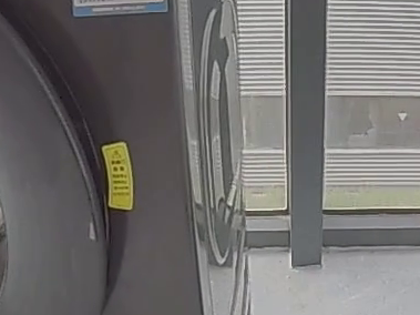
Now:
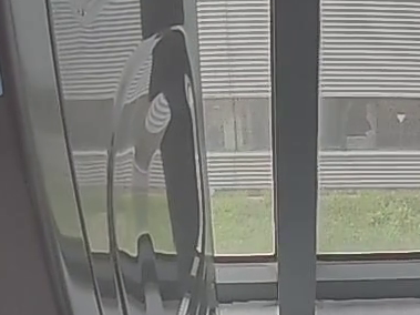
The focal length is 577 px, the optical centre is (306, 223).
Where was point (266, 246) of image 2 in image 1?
[281, 204]
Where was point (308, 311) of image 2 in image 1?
[316, 255]
